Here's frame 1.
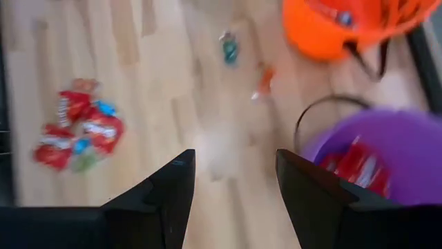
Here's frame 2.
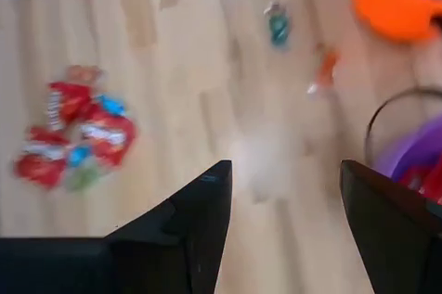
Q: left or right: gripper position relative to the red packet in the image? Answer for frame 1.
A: right
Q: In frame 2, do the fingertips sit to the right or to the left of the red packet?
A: right
